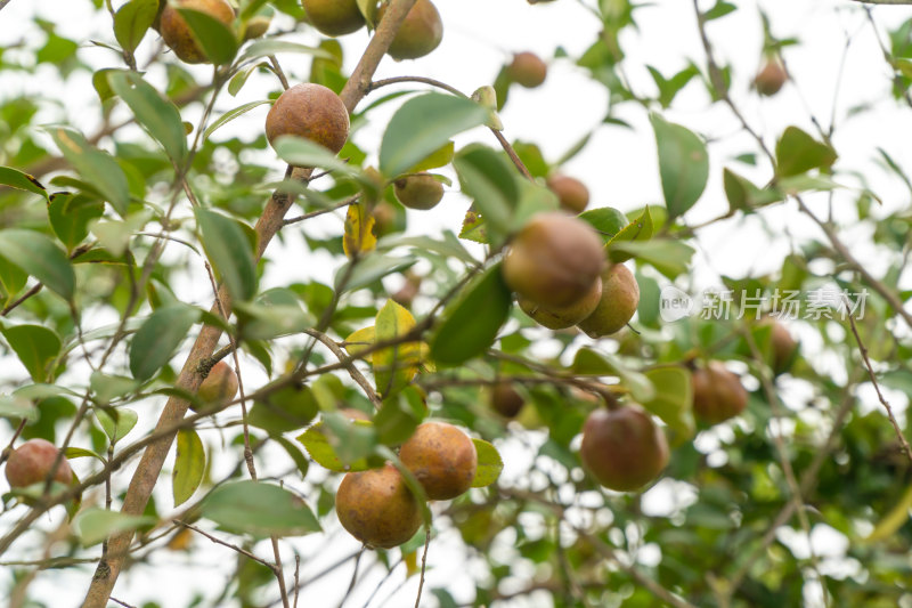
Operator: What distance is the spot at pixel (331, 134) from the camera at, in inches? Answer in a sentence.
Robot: It's roughly 25.5 inches from the lens.
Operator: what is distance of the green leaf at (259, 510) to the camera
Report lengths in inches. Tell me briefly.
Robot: Roughly 20.6 inches from the viewpoint.
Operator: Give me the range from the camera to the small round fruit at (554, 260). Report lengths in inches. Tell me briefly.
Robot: 18.3 inches, roughly.
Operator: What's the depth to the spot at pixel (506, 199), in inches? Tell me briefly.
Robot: Roughly 19.1 inches.
